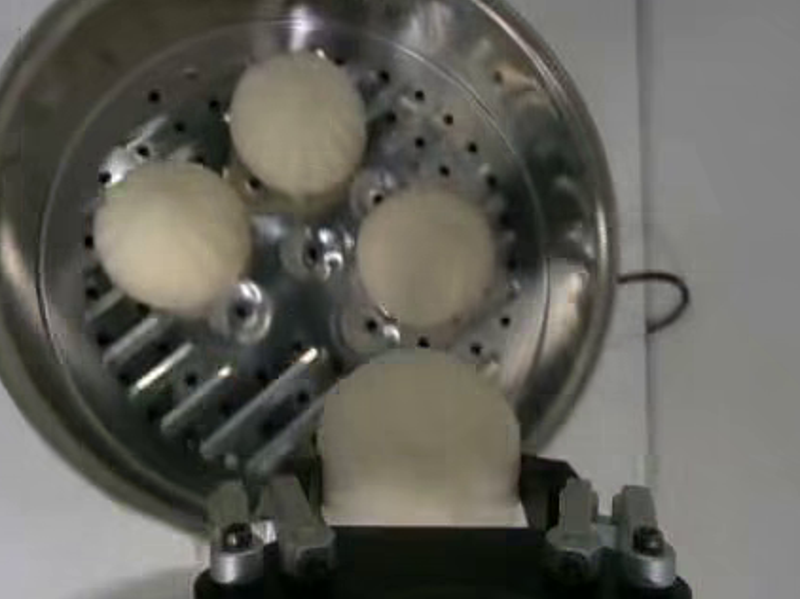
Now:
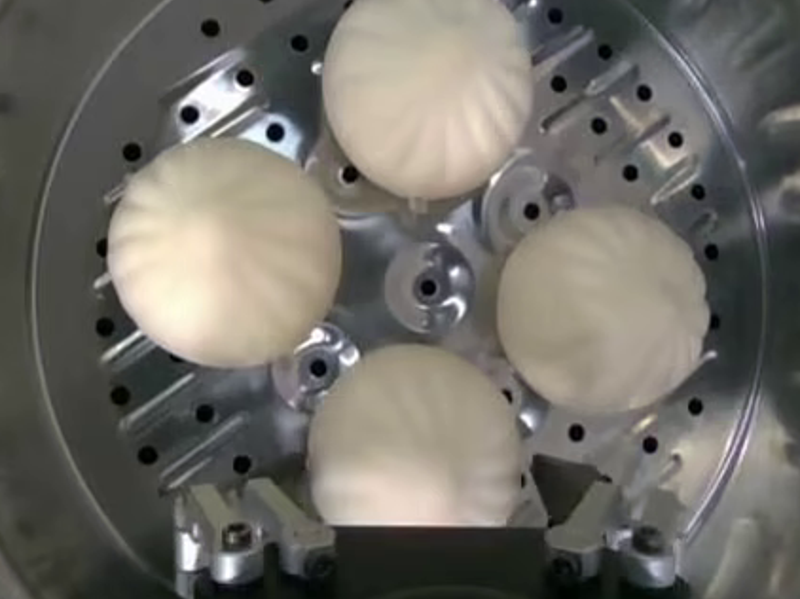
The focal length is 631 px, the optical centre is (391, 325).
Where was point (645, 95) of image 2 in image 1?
[449, 121]
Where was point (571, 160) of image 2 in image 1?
[403, 166]
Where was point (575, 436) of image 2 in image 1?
[424, 344]
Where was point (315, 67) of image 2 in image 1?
[225, 117]
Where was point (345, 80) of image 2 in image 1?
[244, 122]
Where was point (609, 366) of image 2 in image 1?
[429, 285]
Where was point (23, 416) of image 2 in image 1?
[42, 344]
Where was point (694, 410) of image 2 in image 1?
[507, 325]
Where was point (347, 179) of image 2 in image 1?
[252, 186]
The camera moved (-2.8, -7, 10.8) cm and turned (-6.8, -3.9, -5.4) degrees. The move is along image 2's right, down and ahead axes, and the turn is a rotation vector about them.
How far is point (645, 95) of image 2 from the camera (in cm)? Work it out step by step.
In image 1: (449, 121)
Lens distortion: small
With the camera's turn undone = (449, 121) rotated by (6.8, 3.9, 5.4) degrees = (520, 41)
Shift in x = 520 - 645 = -125 px
Pixels from centre = 520 - 391 = 129 px
Depth = (focal length · move right - pixels from centre · move ahead) / shift = (631 · (-2.8) - 129 · 10.8) / (-125) = (-1766.8 - 1393.2) / (-125) = -3160 / (-125) = 25.3 cm
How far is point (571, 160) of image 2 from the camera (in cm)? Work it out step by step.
In image 1: (403, 166)
Lens distortion: small
With the camera's turn undone = (403, 166) rotated by (6.8, 3.9, 5.4) degrees = (467, 87)
Shift in x = 467 - 571 = -104 px
Pixels from centre = 467 - 391 = 76 px
Depth = (focal length · move right - pixels from centre · move ahead) / shift = (631 · (-2.8) - 76 · 10.8) / (-104) = (-1766.8 - 820.8) / (-104) = -2587.6 / (-104) = 24.9 cm
